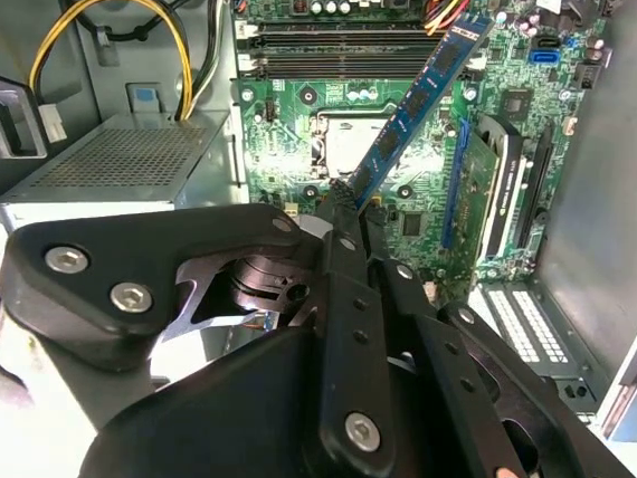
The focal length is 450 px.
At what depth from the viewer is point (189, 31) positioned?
298mm

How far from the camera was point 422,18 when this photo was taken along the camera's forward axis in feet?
0.773

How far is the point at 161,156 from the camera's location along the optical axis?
0.251 meters

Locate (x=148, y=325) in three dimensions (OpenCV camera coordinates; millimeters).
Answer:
(-27, 14, 71)

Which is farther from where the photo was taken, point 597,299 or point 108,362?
point 597,299

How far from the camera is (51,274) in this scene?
0.070 meters

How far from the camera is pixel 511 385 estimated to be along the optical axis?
0.327 ft

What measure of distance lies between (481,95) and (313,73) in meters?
0.118

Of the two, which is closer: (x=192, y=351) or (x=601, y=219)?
(x=192, y=351)

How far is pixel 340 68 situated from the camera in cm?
30.0

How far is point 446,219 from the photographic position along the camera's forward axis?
1.176 feet

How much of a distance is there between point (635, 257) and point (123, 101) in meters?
0.358

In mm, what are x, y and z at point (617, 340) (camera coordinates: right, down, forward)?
(193, 65, 283)

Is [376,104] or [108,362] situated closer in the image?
[108,362]

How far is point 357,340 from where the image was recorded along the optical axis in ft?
0.276

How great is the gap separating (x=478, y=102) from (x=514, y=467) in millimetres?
290
